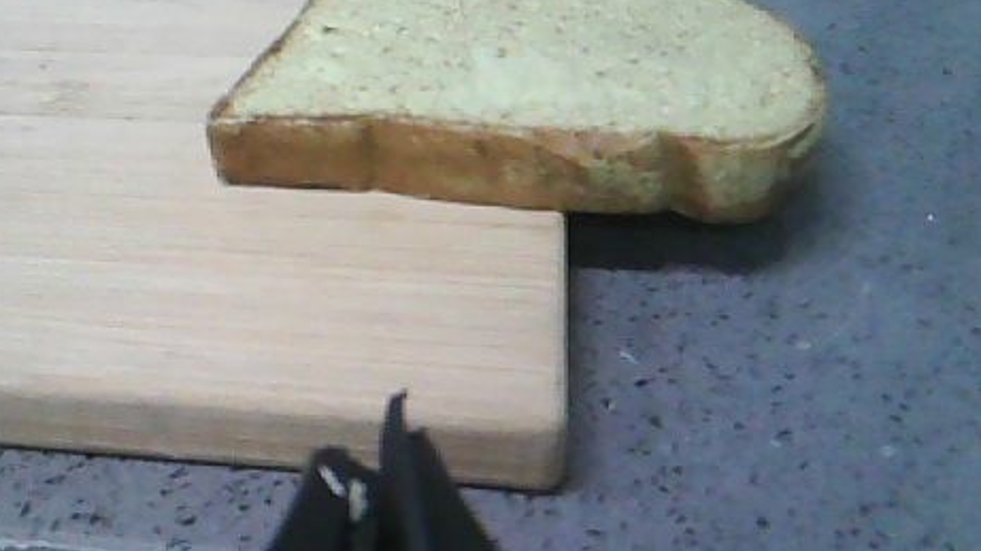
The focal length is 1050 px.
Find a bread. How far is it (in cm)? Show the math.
Position in the image: (492, 86)
Edges: (253, 63), (821, 112)
Size in the image = √((821 - 253)² + (112 - 63)²) = 570 px
True size ≈ 13.8 cm
Distance = focal length · true size / size in the image = 1050 · 13.8 / 570 = 25.4 cm
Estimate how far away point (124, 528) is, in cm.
18.5
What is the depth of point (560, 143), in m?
0.23
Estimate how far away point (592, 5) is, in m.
0.30
